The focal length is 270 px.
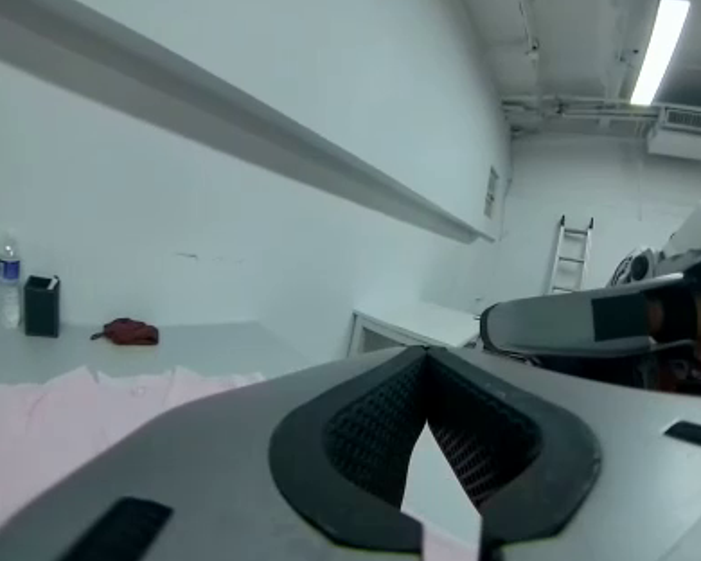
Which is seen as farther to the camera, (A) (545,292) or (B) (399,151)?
(A) (545,292)

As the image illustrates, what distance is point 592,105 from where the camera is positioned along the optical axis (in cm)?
168.4

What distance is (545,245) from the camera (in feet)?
8.571

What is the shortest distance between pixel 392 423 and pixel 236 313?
100.4 cm

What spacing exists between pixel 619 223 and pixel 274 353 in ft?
11.391

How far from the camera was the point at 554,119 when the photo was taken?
217.6 centimetres

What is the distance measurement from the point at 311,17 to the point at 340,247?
0.939 metres

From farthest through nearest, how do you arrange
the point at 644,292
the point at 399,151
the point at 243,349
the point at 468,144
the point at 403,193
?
the point at 468,144 > the point at 403,193 > the point at 399,151 > the point at 243,349 > the point at 644,292

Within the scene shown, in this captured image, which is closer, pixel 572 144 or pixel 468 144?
pixel 468 144

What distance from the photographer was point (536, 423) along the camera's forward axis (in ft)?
0.191

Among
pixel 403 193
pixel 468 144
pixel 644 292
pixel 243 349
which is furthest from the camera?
pixel 468 144

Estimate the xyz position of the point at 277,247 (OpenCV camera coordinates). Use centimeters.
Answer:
(-27.7, -12.0, 104.3)

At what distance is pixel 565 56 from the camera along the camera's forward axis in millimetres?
1343

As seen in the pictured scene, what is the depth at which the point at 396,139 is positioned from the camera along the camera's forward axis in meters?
1.113

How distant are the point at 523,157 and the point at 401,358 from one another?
3707mm

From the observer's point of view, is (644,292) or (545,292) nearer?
(644,292)

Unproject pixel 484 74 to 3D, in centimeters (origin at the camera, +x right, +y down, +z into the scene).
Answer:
(108.4, -175.1, 168.1)

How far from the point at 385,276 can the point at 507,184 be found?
2.434 metres

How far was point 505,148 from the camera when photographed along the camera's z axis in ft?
8.396

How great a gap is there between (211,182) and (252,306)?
46.5cm

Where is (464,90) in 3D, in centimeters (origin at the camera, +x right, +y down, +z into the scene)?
(76.3, -133.5, 148.4)

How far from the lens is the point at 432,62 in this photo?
113.9 cm

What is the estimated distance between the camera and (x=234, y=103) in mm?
702
